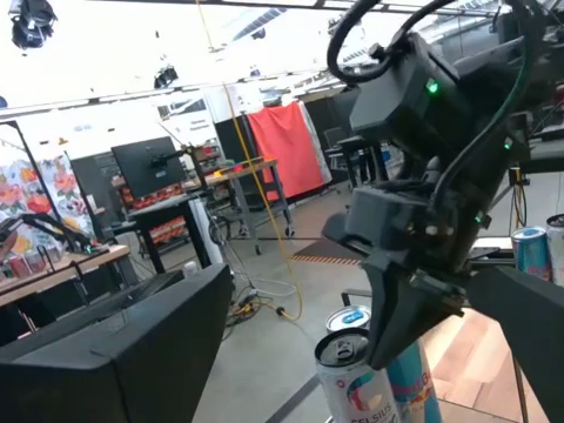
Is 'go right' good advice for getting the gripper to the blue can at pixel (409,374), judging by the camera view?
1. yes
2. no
1
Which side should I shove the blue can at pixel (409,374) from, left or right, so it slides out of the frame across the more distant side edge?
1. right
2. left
1
